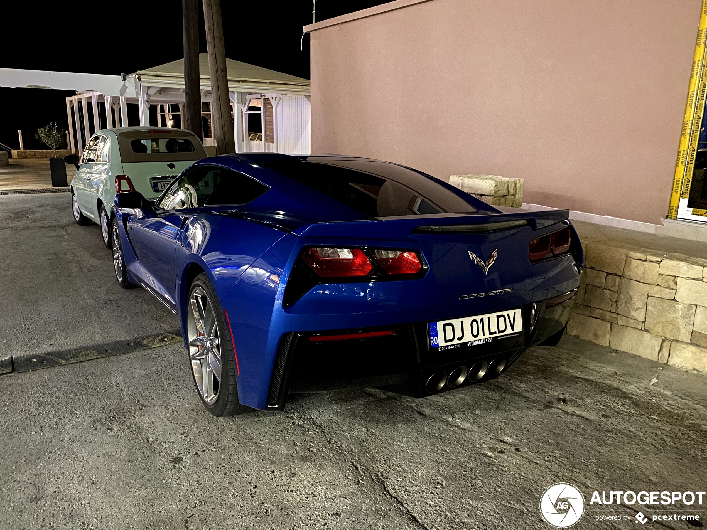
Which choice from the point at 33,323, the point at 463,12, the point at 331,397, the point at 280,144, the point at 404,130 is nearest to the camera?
the point at 331,397

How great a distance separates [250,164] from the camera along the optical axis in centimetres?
321

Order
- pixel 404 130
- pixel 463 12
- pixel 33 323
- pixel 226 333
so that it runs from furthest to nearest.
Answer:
pixel 404 130 → pixel 463 12 → pixel 33 323 → pixel 226 333

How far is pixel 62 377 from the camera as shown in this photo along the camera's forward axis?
3.34 metres

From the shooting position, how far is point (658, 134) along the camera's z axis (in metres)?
5.51

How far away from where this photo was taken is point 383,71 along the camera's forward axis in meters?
9.25

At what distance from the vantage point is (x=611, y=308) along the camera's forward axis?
3924 millimetres

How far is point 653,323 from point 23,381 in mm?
4094

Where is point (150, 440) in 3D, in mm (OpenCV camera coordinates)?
(-994, 859, 2641)

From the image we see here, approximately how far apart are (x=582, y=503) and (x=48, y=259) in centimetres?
634

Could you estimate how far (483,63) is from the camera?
7379 mm

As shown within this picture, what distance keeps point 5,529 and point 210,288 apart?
1.27 meters

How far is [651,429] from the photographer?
9.12 ft

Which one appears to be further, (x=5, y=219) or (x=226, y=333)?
(x=5, y=219)

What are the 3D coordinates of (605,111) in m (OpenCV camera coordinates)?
(2.79, -1.70, 5.98)

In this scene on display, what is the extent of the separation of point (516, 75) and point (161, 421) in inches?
240

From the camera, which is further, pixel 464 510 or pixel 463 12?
pixel 463 12

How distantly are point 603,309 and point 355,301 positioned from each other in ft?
8.32

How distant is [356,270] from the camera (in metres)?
2.26

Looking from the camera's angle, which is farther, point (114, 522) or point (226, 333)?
point (226, 333)

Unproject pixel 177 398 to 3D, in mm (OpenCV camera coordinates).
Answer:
(-1008, 766, 3098)

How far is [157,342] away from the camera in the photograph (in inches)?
156

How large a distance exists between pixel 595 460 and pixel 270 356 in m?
1.57
